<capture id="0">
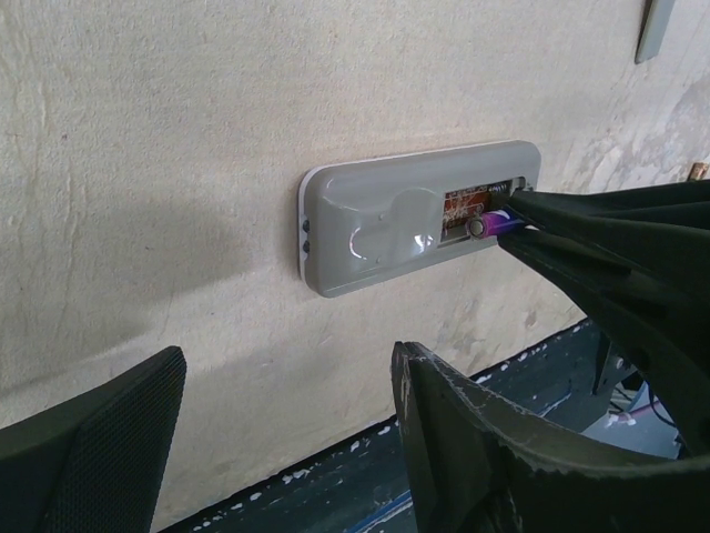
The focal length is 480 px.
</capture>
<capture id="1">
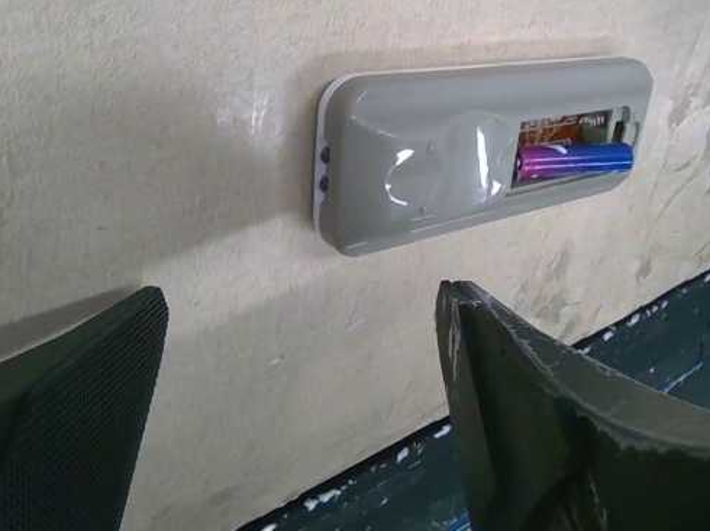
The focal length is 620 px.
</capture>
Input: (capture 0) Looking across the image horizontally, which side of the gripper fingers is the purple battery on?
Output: Right
